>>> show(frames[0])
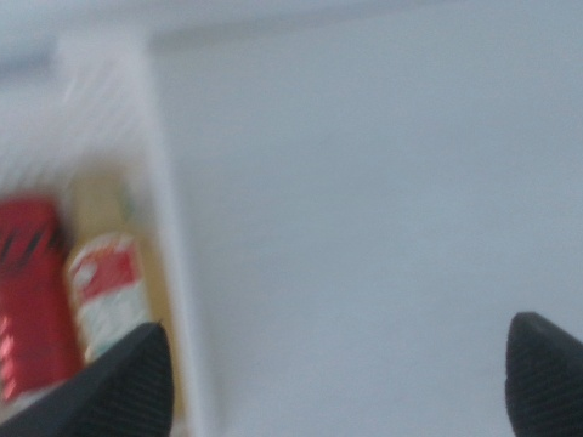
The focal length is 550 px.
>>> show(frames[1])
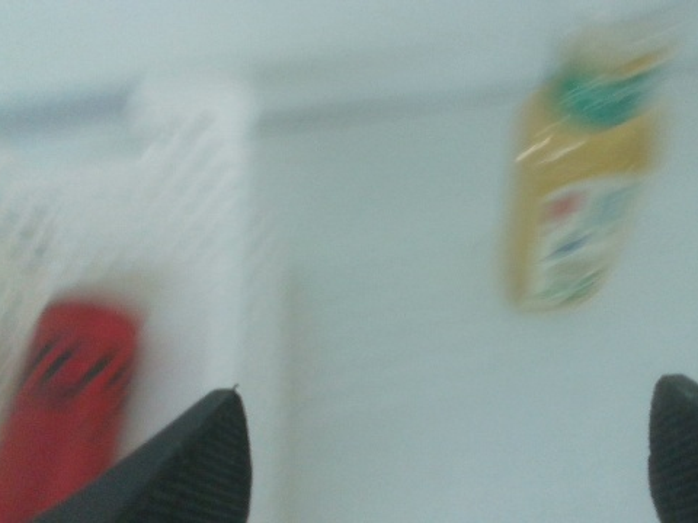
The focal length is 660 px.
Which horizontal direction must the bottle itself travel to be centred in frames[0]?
right
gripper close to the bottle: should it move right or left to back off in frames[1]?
left
